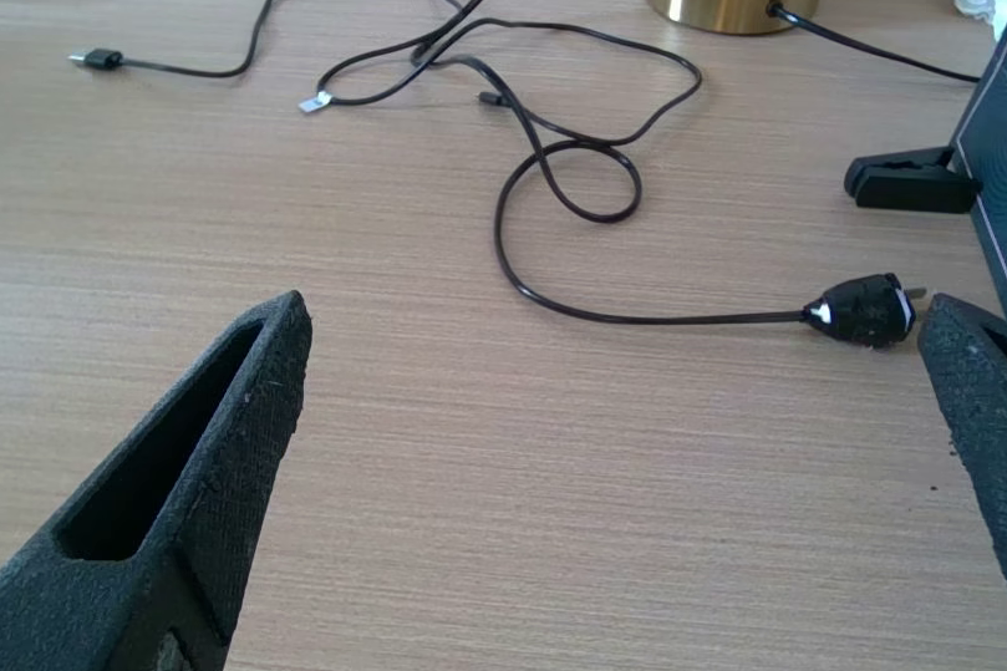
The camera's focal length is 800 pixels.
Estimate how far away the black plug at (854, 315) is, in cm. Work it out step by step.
Real size ≈ 4.2 cm
Opposite edges: (810, 325), (910, 304)
Size in pixels = √((910 - 810)² + (325 - 304)²) = 102 px
Distance = focal length × real size / size in pixels = 800 × 4.2 / 102 = 32.9 cm
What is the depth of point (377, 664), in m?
0.26
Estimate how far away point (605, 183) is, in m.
0.40
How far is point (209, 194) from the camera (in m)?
0.40
